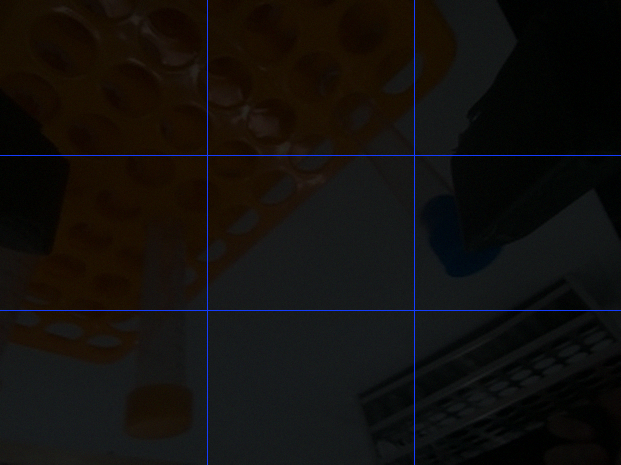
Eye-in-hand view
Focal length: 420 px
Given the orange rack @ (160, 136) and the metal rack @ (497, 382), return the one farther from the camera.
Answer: the metal rack
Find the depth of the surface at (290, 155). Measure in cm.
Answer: 16.9 centimeters
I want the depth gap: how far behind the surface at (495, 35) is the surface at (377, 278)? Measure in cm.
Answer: 11.3 centimeters
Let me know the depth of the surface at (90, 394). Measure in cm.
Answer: 34.5 centimeters
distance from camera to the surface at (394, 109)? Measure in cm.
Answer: 16.4 centimeters
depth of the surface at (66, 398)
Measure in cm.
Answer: 34.2 centimeters
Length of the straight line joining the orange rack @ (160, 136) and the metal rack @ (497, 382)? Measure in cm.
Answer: 36.6 centimeters
